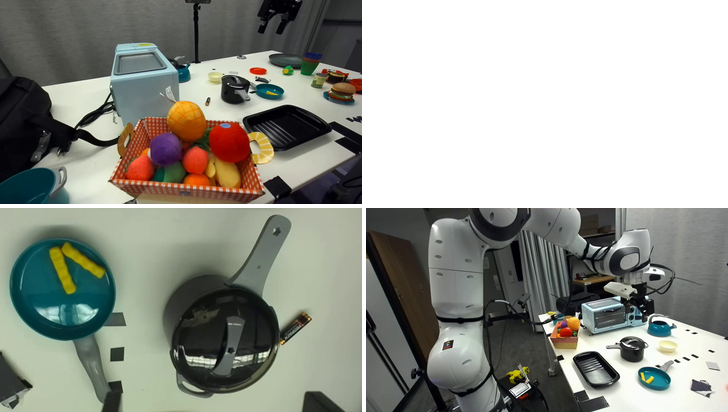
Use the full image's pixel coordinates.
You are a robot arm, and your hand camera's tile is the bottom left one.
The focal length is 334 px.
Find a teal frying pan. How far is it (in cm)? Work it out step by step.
Location: (40, 295)
Opposite edges: (51, 338), (113, 279)
Size in the image = sqrt((113 - 51)**2 + (338 - 279)**2) = 86 px
Actual size ~ 10.0 cm
Distance = focal length * actual size / size in the image = 334 * 10.0 / 86 = 38.8 cm
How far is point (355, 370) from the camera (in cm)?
48.9
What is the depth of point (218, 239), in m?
0.38
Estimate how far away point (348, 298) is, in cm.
43.4
